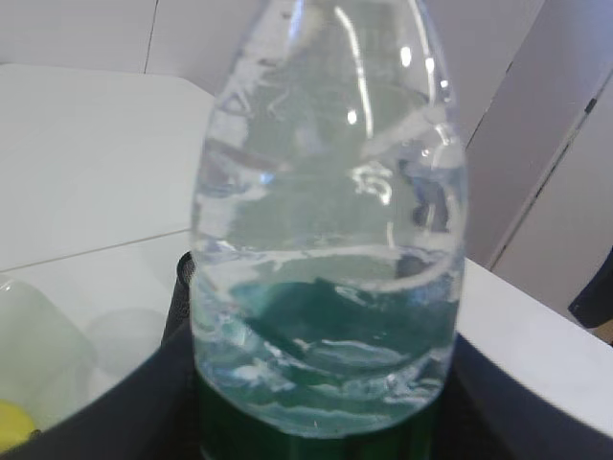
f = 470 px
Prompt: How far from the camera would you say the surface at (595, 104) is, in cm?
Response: 146.6

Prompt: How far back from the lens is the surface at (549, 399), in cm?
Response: 53.5

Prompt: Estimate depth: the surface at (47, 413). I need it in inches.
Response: 13.3

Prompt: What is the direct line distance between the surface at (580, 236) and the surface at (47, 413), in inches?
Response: 61.6

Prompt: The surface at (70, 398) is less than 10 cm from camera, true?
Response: no

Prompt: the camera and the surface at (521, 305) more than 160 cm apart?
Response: no

